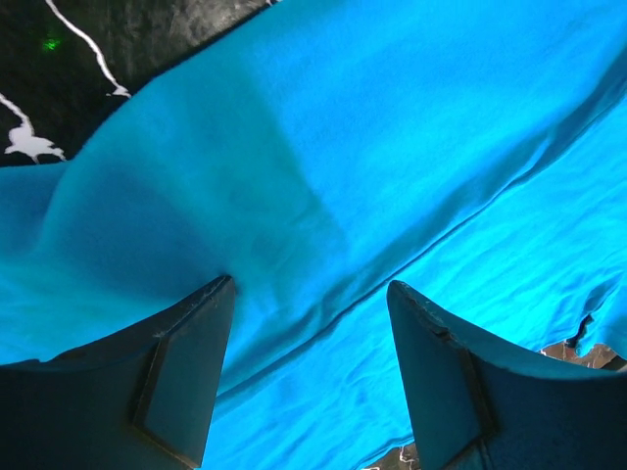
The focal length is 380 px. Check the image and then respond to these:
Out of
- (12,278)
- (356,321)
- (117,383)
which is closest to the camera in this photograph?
(117,383)

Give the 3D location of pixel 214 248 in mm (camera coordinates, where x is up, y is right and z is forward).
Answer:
(-4, -38, 145)

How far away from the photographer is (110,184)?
118 millimetres

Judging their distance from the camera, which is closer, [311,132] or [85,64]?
[85,64]

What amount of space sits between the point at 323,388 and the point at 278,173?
0.14 meters

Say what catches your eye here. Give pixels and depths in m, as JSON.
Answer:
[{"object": "cloth", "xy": [392, 167], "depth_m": 0.158}]

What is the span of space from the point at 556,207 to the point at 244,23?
19.9cm

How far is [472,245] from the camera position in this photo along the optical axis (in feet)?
0.68

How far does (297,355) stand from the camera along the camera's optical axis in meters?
0.20

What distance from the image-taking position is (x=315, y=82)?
5.00 inches

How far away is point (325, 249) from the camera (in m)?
0.17

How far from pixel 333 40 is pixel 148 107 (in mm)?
61

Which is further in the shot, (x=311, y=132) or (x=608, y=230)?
(x=608, y=230)

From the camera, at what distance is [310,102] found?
0.13m

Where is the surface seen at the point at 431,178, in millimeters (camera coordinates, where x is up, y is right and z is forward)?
(27, 52, 170)

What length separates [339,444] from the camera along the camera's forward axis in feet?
0.85

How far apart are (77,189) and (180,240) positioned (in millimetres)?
36

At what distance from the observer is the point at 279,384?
0.662 ft
